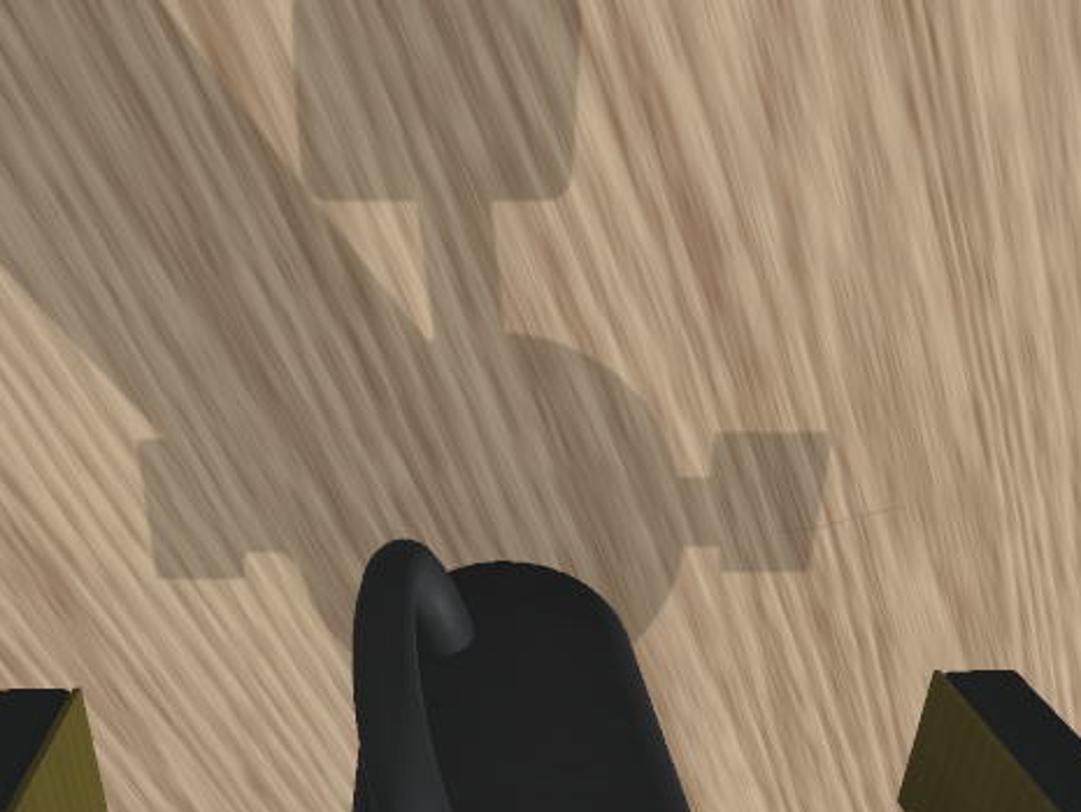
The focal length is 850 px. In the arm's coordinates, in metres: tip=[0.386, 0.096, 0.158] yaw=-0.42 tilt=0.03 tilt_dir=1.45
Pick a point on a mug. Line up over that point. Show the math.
Mug: at (500, 708)
Where the gripper would land: (474, 451)
Error right in the image ~ 0.002 m
Error up in the image ~ -0.030 m
Image right, in the arm's axes = (cos(yaw), sin(yaw)) = (cos(-0.42), sin(-0.42)) = (0.913, -0.408)
Image up, in the arm's axes = (-sin(yaw), cos(yaw)) = (0.408, 0.913)
Move = error right * image right + error up * image up = 0.002 * (0.913, -0.408) + (-0.030) * (0.408, 0.913) = (-0.010, -0.028) m
Target = tip + move = (0.386, 0.096) + (-0.010, -0.028) = (0.376, 0.068) m
Distance to move = sqrt((-0.010)**2 + (-0.028)**2) = 0.030 m
Lined up before the move (within 0.02 m)? 0.030 >= 0.02, so no
